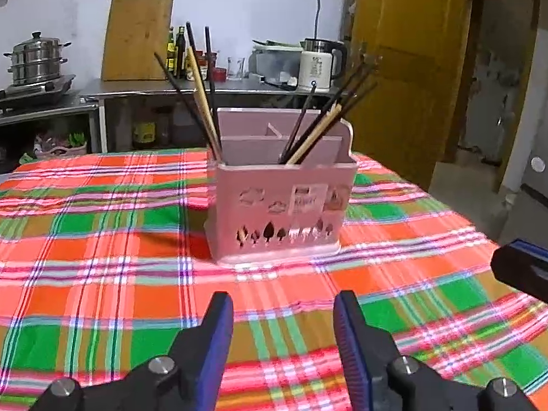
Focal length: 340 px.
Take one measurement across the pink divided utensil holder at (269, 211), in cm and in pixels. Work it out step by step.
True span ~ 17.2 cm
Opposite edges: (278, 259), (284, 109)
Span in the image = sqrt((284 - 278)**2 + (259 - 109)**2) = 150 px
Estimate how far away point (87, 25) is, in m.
1.265
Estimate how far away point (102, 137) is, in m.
1.166
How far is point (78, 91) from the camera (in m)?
1.276
